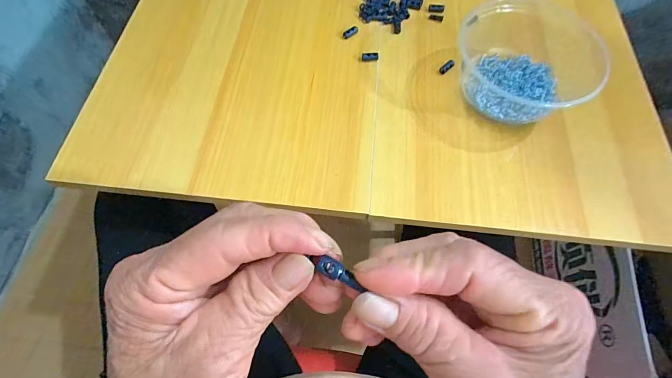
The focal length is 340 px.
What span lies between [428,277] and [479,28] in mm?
389

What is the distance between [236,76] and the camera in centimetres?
36.9

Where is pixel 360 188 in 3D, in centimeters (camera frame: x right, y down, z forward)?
(2.3, -0.1, 31.6)

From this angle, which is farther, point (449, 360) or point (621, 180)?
point (621, 180)

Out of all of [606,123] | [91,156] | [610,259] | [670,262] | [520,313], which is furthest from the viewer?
[670,262]

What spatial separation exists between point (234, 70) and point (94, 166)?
0.551ft

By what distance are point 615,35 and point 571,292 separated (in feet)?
1.38

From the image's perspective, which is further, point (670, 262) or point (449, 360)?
point (670, 262)

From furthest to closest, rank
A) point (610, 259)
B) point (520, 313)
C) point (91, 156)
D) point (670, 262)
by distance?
point (670, 262) → point (610, 259) → point (91, 156) → point (520, 313)

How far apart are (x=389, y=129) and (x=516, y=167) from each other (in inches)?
5.06

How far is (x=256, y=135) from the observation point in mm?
338

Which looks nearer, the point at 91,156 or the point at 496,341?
the point at 496,341

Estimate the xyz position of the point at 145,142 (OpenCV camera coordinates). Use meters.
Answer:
(-0.185, -0.045, 0.331)

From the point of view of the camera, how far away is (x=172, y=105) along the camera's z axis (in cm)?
34.9

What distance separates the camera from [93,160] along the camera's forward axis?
1.049 ft

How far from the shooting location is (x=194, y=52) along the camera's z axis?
380 mm

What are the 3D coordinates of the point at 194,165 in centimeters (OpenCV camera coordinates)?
(-13.4, -2.3, 32.2)

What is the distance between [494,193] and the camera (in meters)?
0.32

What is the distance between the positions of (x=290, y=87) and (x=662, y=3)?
2.803 feet

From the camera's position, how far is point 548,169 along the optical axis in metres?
0.33

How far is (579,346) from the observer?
12.4 centimetres

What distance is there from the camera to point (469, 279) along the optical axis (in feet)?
0.41

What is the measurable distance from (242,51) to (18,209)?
0.73 metres
